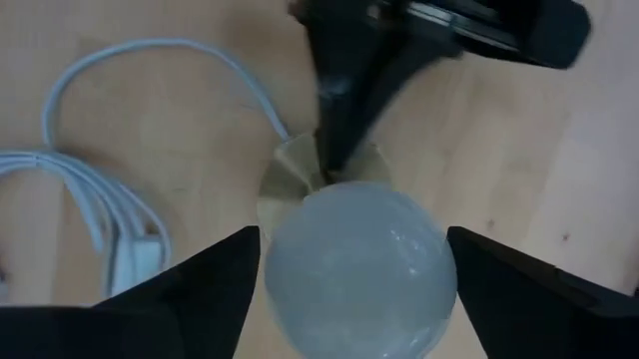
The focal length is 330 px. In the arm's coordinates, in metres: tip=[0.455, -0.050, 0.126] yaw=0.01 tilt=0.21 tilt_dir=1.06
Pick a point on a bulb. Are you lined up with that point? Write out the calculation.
Bulb: pixel (355, 274)
Spot straight below the gripper: (353, 236)
Offset right in the image ≈ -0.002 m
Offset up in the image ≈ -0.007 m
Image right, in the arm's axes = (cos(yaw), sin(yaw)) = (cos(0.01), sin(0.01)) = (1.000, 0.010)
Image up, in the arm's axes = (-sin(yaw), cos(yaw)) = (-0.010, 1.000)
Move = offset right · image right + offset up · image up = -0.002 · (1.000, 0.010) + (-0.007) · (-0.010, 1.000) = (-0.002, -0.007) m
Target = tip + move = (0.455, -0.050) + (-0.002, -0.007) = (0.453, -0.057) m
Length of the move = √((-0.002)² + (-0.007)²) = 0.007 m
Lined up (within 0.02 m)? 0.007 < 0.02, so yes
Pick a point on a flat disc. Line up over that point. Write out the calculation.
Flat disc: pixel (285, 175)
Spot straight below the gripper: (353, 236)
Offset right in the image ≈ -0.023 m
Offset up in the image ≈ 0.003 m
Image right, in the arm's axes = (cos(yaw), sin(yaw)) = (cos(0.01), sin(0.01)) = (1.000, 0.010)
Image up, in the arm's axes = (-sin(yaw), cos(yaw)) = (-0.010, 1.000)
Move = offset right · image right + offset up · image up = -0.023 · (1.000, 0.010) + 0.003 · (-0.010, 1.000) = (-0.023, 0.003) m
Target = tip + move = (0.455, -0.050) + (-0.023, 0.003) = (0.432, -0.047) m
Length of the move = √((-0.023)² + 0.003²) = 0.023 m
Lined up already (within 0.02 m)? 0.023 ≥ 0.02, so no
